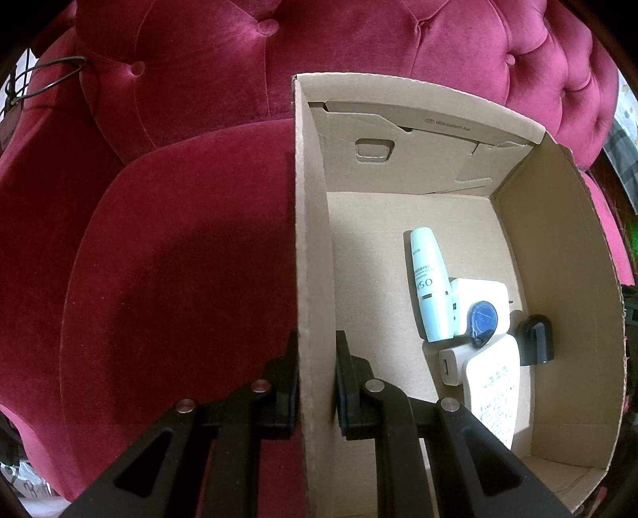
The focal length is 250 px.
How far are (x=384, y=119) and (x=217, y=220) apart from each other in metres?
0.17

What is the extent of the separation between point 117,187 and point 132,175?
0.096ft

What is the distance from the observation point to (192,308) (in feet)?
0.59

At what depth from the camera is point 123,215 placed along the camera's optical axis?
225 millimetres

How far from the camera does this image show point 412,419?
0.198ft

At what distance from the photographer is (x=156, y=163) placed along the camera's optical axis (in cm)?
25.8

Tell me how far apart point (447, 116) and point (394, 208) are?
0.10 meters

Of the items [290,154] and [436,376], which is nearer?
[436,376]

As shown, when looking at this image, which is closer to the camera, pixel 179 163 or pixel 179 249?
pixel 179 249

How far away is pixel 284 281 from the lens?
187mm

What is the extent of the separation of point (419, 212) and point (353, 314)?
4.45 inches

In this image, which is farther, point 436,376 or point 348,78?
point 436,376

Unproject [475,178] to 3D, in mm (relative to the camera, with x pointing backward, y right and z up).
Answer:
(-187, 155, 93)

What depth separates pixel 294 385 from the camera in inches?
3.01

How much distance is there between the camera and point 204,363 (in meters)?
0.16

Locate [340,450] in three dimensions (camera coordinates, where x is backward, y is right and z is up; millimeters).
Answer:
(-142, 18, -125)

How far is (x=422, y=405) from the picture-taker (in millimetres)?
71

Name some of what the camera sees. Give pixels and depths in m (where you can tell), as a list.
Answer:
- cardboard box (558,302)
- pale blue tube (429,283): 0.162 m
- blue key fob (483,320): 0.140 m
- black plug (536,339)
